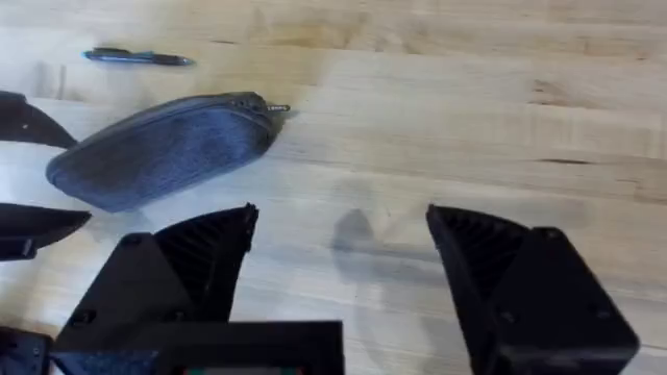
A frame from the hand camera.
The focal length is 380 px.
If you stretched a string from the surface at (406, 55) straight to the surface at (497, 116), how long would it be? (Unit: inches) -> 4.7 in.
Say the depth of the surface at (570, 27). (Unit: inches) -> 15.9 in.
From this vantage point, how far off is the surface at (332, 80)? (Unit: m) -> 0.436 m.
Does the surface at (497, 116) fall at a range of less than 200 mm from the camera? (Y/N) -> N.
